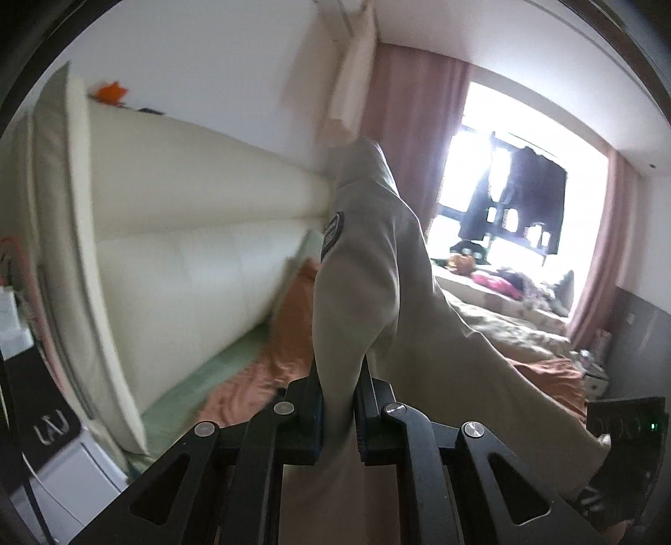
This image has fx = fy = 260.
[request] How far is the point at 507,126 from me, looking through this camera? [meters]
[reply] Approximately 1.574 meters
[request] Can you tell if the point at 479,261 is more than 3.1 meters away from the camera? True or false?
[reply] False
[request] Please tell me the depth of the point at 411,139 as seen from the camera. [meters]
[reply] Approximately 1.441 meters
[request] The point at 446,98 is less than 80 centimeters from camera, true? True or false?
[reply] False
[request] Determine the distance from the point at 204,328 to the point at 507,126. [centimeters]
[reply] Approximately 261.0 centimeters
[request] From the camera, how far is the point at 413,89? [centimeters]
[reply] Approximately 131.8 centimeters
